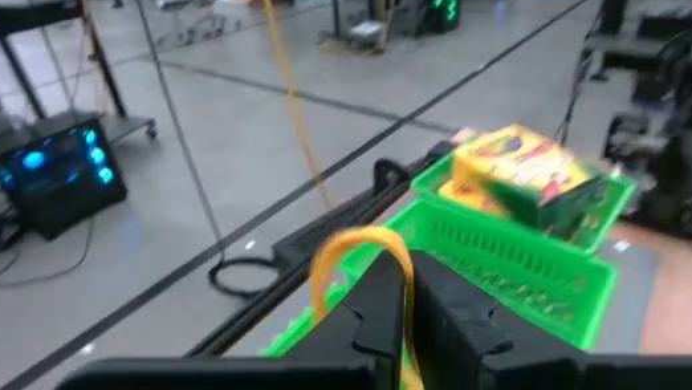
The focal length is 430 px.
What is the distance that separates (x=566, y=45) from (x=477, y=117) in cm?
201.4

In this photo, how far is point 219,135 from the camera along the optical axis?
9.870ft

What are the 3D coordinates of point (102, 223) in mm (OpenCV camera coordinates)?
(-1225, 143, 2212)

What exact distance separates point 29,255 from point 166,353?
3.394ft

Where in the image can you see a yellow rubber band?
(361, 250)

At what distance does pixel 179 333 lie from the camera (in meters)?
1.576

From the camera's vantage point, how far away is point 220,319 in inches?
63.70

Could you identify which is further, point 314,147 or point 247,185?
point 314,147

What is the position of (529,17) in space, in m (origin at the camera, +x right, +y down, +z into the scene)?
(2.282, -2.198, 5.172)

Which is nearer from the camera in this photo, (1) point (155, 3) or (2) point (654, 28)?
(2) point (654, 28)

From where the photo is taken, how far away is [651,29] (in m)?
0.905

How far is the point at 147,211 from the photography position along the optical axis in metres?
2.274

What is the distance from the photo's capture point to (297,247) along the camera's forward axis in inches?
41.29

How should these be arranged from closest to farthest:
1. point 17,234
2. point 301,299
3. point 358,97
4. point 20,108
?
1. point 301,299
2. point 17,234
3. point 20,108
4. point 358,97

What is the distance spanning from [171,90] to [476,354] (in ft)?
13.711

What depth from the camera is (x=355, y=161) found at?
2.613 metres

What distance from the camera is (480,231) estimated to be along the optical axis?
32.7 cm

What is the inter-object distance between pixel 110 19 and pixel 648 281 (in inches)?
241.91
